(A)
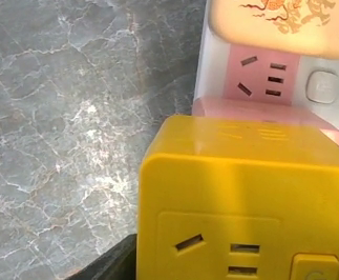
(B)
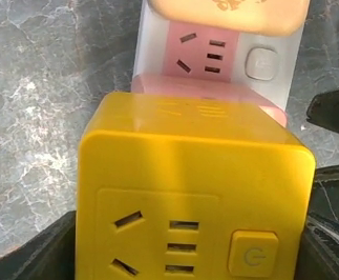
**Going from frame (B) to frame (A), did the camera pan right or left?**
Left

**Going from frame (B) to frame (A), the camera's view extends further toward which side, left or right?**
Left

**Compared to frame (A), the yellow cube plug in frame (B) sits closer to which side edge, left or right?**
Left

